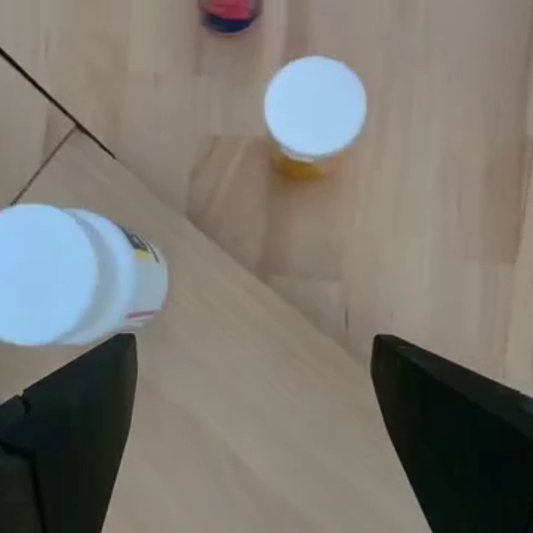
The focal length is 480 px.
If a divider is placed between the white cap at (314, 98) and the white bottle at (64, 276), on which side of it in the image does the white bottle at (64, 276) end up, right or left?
left
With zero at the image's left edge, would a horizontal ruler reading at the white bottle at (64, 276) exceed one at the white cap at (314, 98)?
no
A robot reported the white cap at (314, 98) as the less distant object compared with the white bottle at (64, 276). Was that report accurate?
no
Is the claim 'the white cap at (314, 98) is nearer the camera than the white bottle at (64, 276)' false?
yes
